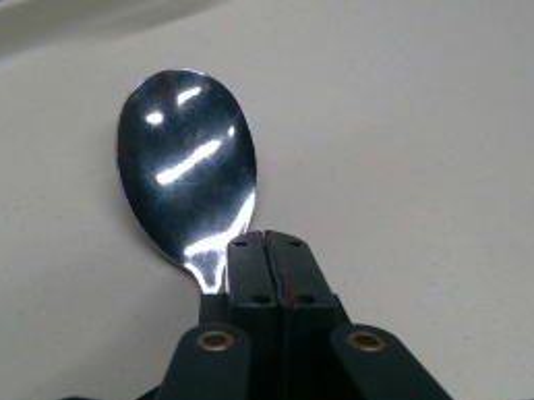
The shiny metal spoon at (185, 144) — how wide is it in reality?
I'd put it at 3.0 cm.
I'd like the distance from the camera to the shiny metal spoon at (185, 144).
That's 10.1 cm.
